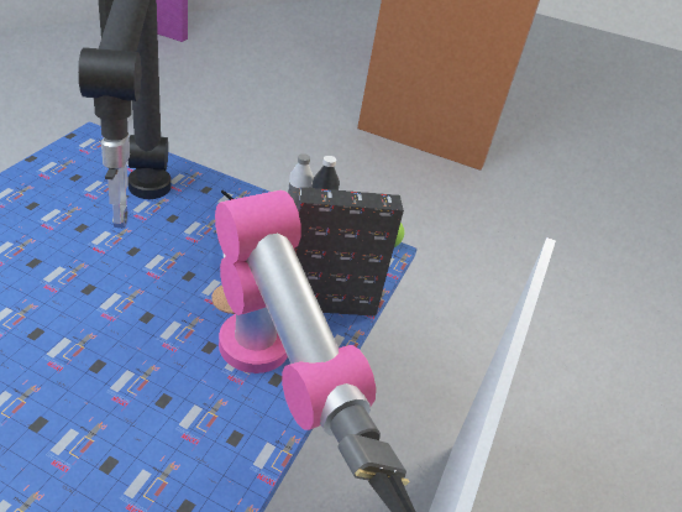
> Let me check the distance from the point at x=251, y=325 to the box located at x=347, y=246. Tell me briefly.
About 0.25 m apart.
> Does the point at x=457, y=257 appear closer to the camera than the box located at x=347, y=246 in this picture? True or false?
false
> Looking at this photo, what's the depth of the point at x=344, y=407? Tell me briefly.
About 1.03 m.
